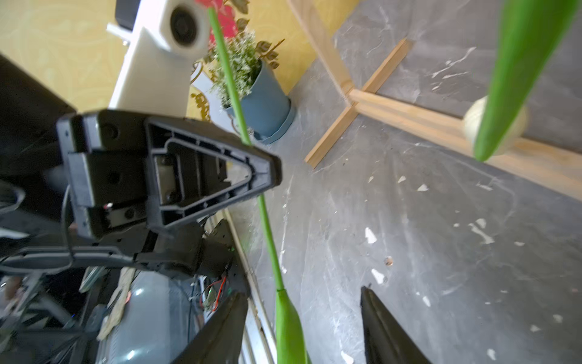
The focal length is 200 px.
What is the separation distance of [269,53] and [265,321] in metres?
0.592

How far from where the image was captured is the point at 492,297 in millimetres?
187

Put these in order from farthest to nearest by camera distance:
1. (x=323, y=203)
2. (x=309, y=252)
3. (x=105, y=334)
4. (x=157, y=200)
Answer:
(x=105, y=334) → (x=323, y=203) → (x=309, y=252) → (x=157, y=200)

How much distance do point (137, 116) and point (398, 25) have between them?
1.676ft

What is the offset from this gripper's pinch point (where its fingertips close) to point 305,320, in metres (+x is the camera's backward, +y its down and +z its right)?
(-0.182, 0.123, 0.010)

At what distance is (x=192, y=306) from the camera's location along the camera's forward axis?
0.428 meters

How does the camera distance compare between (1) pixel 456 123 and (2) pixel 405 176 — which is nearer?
(1) pixel 456 123

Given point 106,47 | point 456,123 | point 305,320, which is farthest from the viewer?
point 106,47

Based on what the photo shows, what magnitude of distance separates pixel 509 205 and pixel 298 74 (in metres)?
0.575

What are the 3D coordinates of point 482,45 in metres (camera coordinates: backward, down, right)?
(-0.296, -0.186, 0.268)

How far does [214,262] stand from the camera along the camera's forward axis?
0.379 m

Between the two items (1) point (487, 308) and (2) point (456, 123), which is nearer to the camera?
(1) point (487, 308)

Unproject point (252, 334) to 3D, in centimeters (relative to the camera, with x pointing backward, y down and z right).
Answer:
(-31.5, 21.7, -6.8)

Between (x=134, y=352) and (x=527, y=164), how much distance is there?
780mm

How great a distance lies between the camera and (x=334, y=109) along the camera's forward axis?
0.429 meters

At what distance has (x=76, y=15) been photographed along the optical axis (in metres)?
0.393

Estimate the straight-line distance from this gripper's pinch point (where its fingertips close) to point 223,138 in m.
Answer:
0.086

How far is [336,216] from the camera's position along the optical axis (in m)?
0.317

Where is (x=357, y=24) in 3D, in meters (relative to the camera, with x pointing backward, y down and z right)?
(-0.518, -0.375, 0.151)

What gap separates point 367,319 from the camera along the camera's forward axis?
0.083m

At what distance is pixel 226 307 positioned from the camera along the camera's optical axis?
79mm

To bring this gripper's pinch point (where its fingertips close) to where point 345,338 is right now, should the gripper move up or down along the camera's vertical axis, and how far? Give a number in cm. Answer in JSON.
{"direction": "down", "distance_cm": 12.0}

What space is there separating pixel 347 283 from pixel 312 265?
0.058 m

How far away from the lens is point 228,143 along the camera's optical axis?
0.358 ft

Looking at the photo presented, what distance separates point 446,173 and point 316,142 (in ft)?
0.746

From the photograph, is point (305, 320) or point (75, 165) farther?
point (305, 320)

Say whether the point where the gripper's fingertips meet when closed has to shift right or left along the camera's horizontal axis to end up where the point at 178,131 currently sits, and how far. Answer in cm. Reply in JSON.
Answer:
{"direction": "left", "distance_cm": 6.2}
